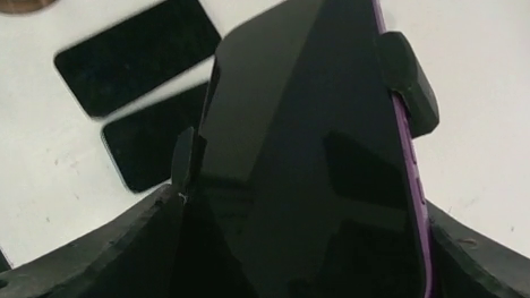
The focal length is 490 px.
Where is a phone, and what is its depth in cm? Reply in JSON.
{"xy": [121, 64], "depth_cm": 44.6}
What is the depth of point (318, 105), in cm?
14.6
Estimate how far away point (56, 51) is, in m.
0.43
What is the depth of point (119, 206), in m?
0.44
